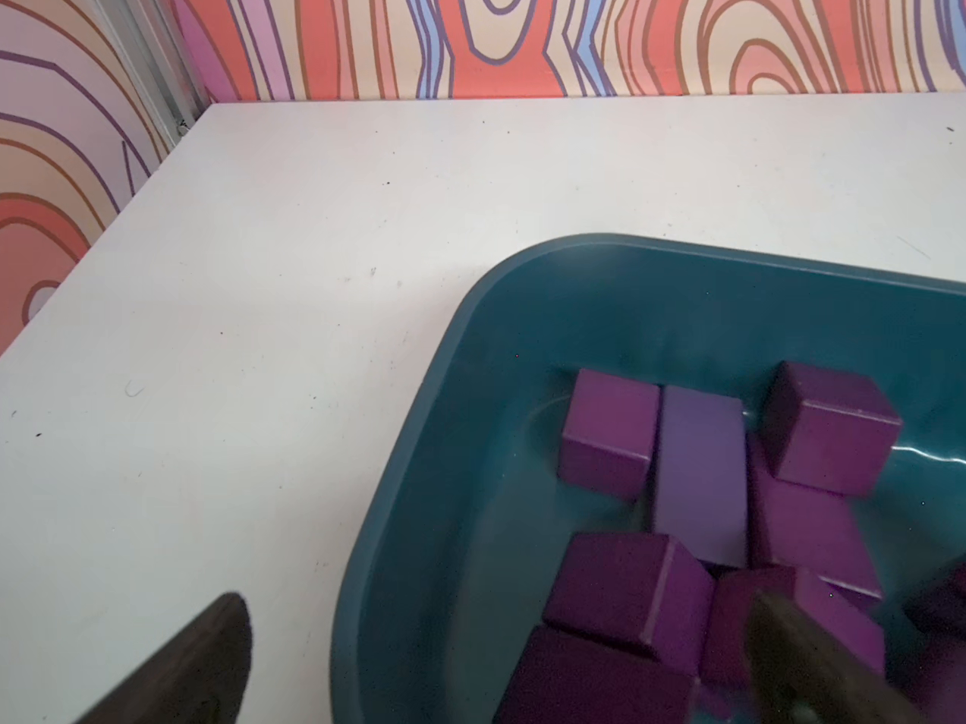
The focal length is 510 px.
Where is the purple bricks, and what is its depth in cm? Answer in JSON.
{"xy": [624, 589], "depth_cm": 14.4}
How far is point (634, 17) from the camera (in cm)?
38.4
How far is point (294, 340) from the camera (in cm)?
24.2
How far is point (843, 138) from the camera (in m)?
0.34
